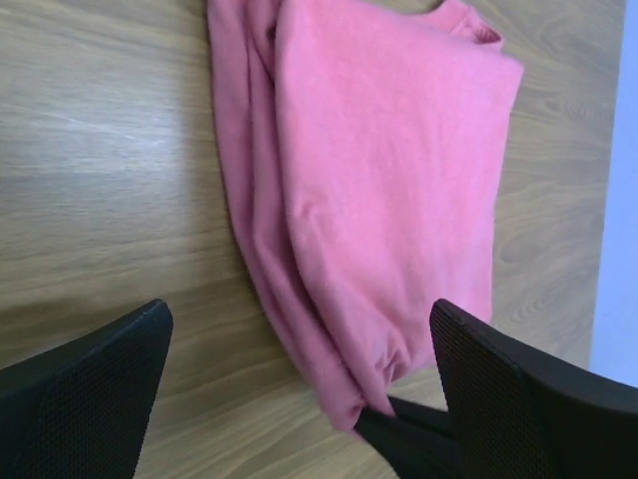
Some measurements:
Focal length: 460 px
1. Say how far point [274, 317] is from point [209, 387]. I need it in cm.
About 4.3 centimetres apart.
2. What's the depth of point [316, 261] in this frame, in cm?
18.9 centimetres or so.
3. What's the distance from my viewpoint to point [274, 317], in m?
The camera is 0.207 metres from point [274, 317].
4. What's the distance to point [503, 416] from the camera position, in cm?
Estimated at 9.0 centimetres.
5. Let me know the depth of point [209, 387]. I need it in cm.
Depth: 20.6 centimetres.
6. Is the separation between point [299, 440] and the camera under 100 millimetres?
nope
